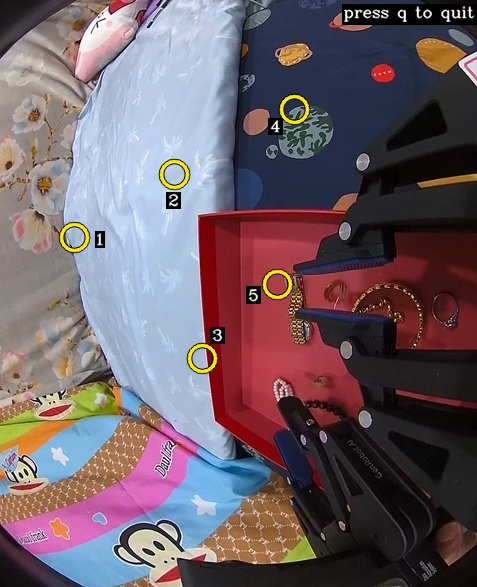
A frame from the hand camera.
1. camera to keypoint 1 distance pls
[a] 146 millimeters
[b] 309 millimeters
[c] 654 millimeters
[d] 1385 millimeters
[c] 654 millimeters
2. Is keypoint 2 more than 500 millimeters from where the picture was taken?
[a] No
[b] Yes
[a] No
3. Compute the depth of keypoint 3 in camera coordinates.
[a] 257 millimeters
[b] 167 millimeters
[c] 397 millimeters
[a] 257 millimeters
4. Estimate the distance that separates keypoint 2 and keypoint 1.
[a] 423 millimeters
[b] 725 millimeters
[b] 725 millimeters
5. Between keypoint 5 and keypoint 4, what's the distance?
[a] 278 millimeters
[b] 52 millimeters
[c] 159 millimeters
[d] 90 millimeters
[c] 159 millimeters
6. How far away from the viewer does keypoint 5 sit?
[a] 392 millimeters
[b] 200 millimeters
[b] 200 millimeters
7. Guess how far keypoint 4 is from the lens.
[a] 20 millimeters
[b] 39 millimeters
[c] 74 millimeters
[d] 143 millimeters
[d] 143 millimeters
